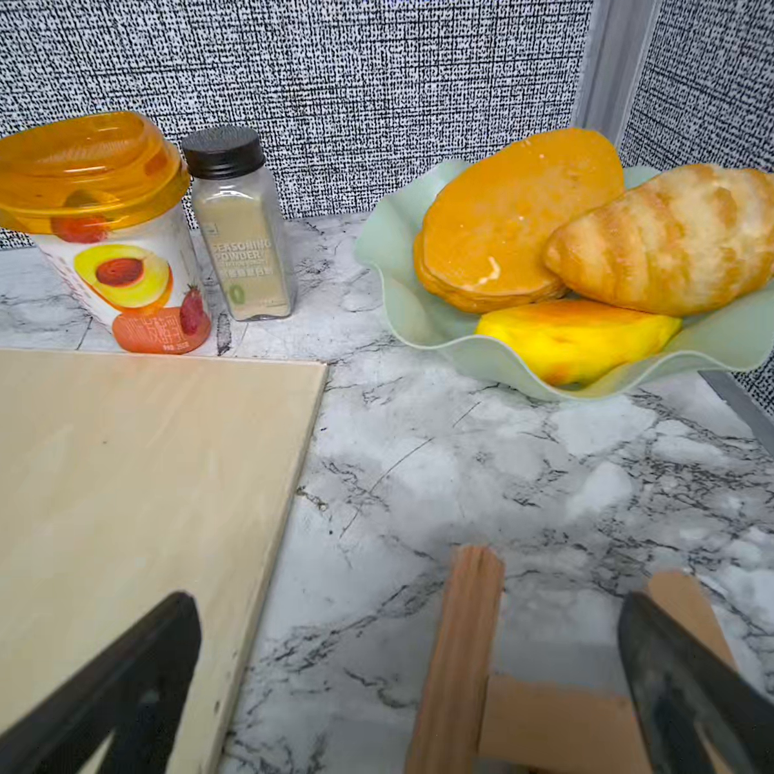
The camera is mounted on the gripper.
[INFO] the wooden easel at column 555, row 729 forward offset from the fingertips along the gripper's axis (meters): 0.009
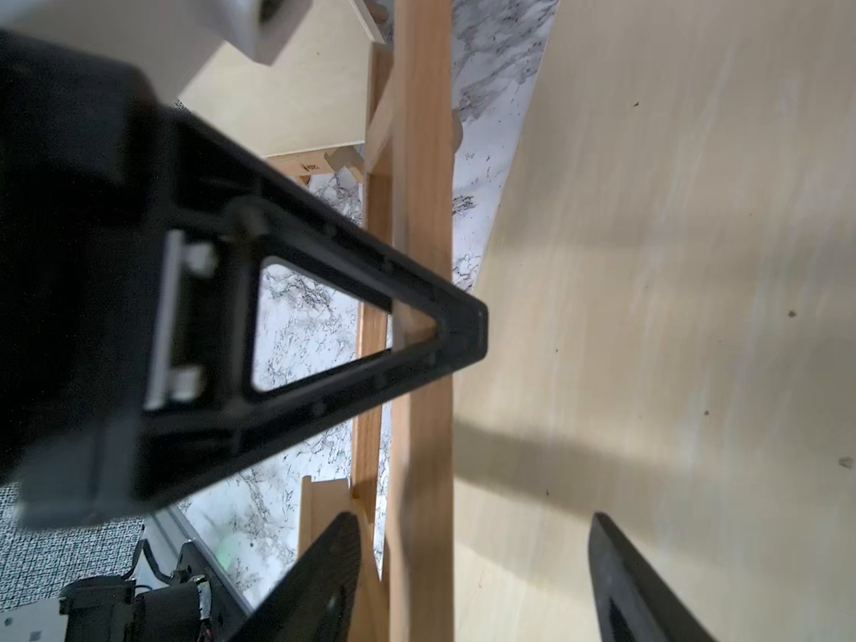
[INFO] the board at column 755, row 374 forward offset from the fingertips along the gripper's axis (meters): 0.085
